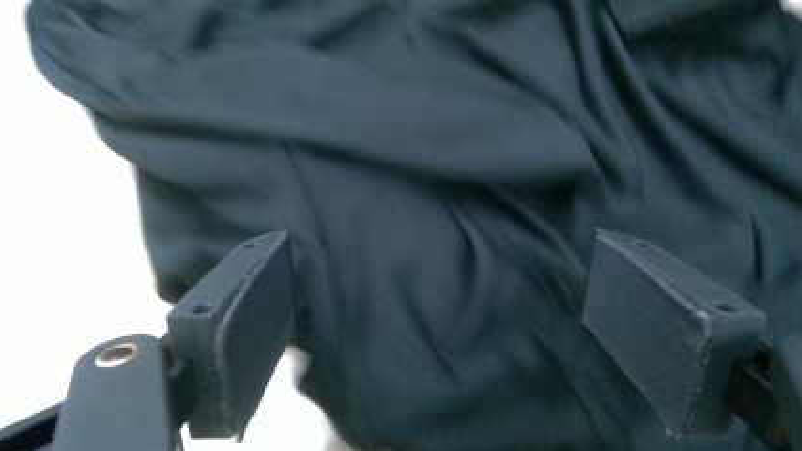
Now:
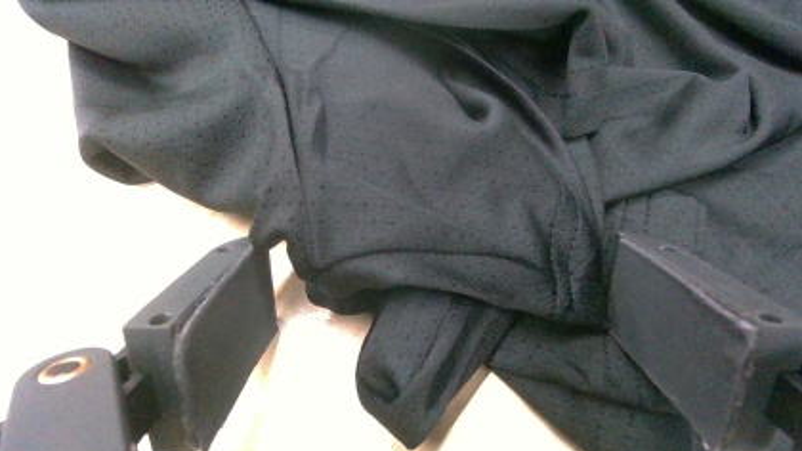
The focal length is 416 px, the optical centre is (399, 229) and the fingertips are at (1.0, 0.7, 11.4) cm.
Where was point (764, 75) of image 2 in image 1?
[768, 215]
